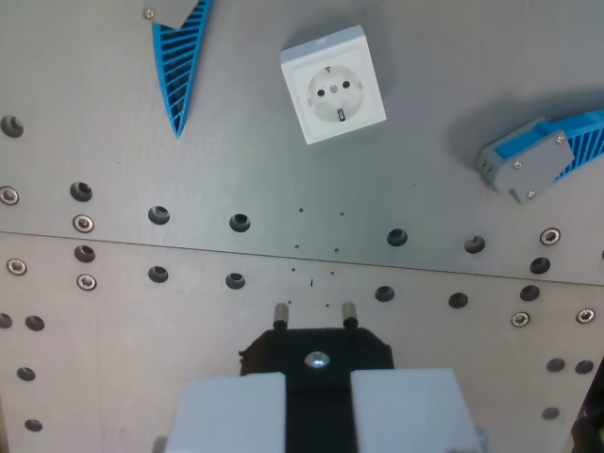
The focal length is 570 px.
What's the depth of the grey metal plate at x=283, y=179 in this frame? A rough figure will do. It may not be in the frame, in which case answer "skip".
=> About 48 cm.
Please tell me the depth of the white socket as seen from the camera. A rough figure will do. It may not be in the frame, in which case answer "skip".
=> About 41 cm.
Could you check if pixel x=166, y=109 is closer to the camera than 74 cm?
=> Yes.
